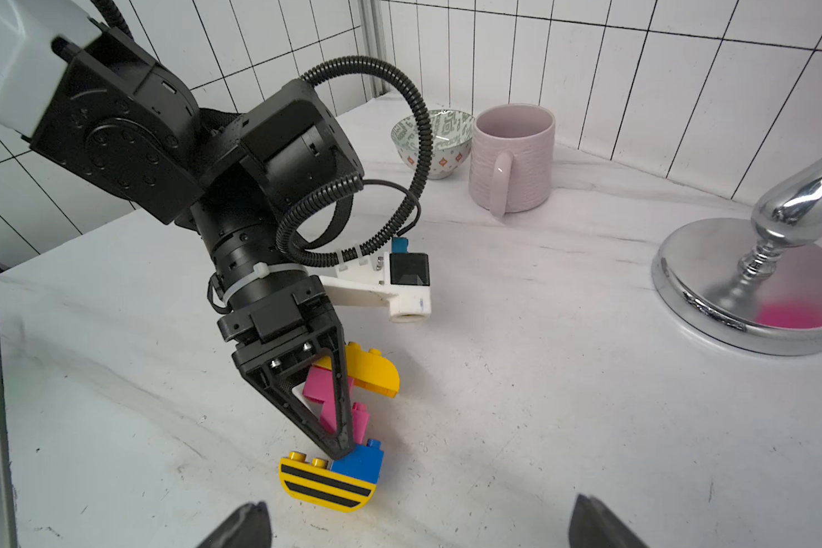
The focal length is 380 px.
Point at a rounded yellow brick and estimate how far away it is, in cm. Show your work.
Pixel: (371, 374)
Endpoints: (365, 388), (378, 350)
Apparent size = √((378 - 365)² + (388 - 350)²) = 40 px
Physical size ≈ 2.7 cm
Depth = focal length · physical size / apparent size = 380 · 2.7 / 40 = 25.6 cm
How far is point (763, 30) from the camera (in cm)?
36.2
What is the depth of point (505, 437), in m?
0.285
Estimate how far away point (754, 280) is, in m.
0.328
